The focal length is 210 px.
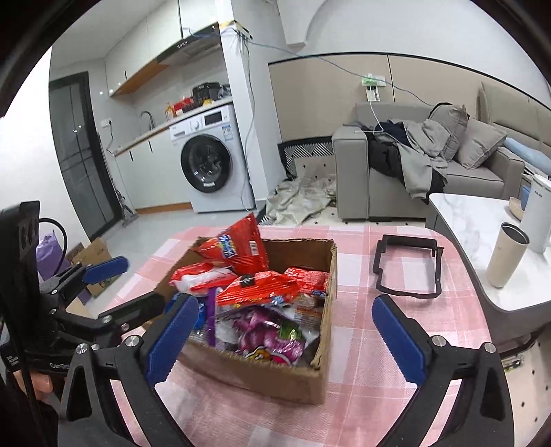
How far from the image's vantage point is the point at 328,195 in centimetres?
172.4

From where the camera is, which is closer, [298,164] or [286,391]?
[286,391]

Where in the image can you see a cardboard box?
(327, 275)

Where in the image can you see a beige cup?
(506, 254)

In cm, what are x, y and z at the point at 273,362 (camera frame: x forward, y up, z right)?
(15.6, -10.5, -0.9)

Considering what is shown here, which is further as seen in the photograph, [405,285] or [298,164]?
[298,164]

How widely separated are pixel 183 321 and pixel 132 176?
9.285ft

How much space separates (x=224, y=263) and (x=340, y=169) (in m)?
1.166

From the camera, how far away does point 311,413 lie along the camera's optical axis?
174 mm

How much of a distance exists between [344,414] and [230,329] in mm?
160

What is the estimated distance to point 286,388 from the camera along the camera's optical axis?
154 mm

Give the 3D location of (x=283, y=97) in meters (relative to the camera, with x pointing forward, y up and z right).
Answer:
(1.776, 1.409, -0.005)

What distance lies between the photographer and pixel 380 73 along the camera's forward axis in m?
1.377

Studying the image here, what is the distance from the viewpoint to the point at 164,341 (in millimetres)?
65

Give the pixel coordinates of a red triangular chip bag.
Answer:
(239, 246)

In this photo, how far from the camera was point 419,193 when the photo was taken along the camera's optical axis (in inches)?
39.65

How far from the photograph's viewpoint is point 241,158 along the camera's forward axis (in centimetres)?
156.4

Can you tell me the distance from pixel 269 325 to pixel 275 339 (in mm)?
13

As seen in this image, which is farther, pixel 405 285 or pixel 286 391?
pixel 405 285

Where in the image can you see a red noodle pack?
(258, 285)

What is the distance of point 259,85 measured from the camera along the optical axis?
4.694ft
